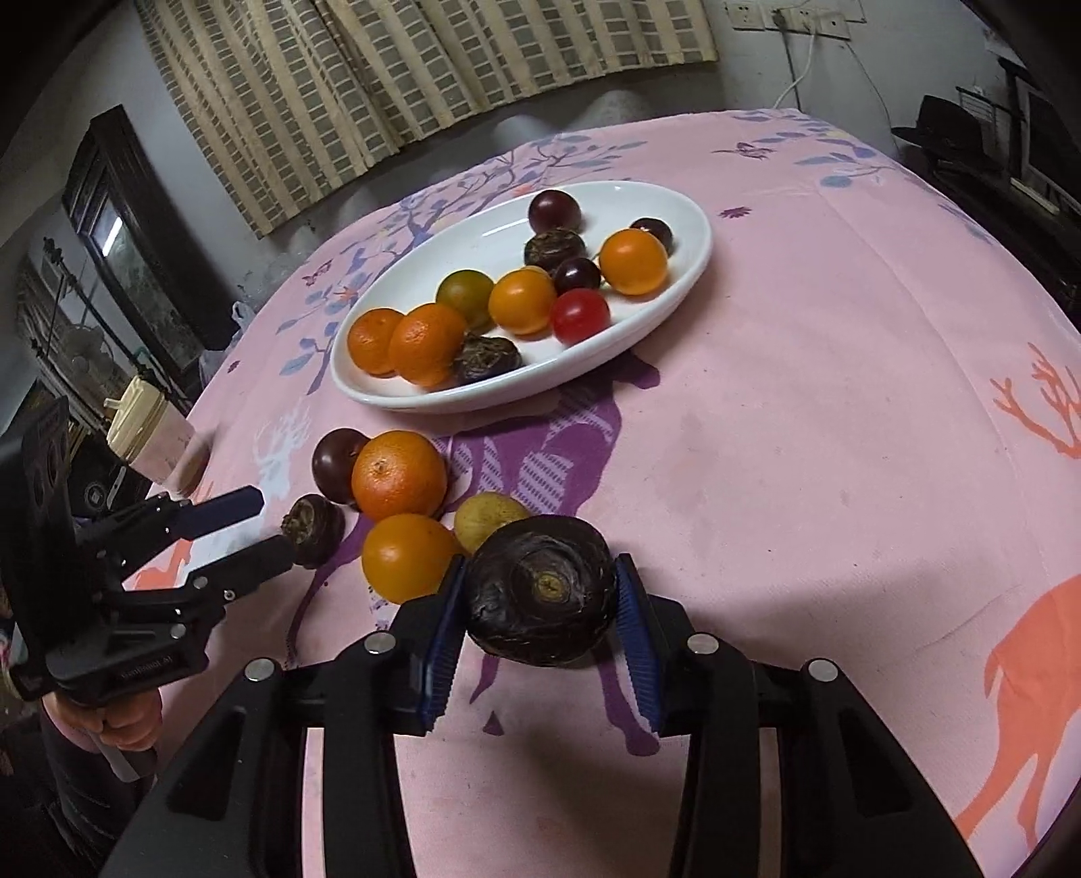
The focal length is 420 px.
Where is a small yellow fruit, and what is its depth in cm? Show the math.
Location: (490, 510)
Edges: (456, 535), (514, 497)
Apparent size = √((514 - 456)² + (535 - 497)²) = 69 px
Real size ≈ 2.5 cm
Distance = focal length · real size / apparent size = 420 · 2.5 / 69 = 15.2 cm
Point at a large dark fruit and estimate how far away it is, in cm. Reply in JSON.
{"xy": [542, 598], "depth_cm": 10.3}
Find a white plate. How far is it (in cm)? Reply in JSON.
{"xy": [486, 242], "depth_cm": 32.1}
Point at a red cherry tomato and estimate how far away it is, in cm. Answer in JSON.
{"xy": [580, 312], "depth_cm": 17.9}
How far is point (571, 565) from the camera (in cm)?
10.8
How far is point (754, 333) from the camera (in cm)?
17.4
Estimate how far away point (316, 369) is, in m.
0.324
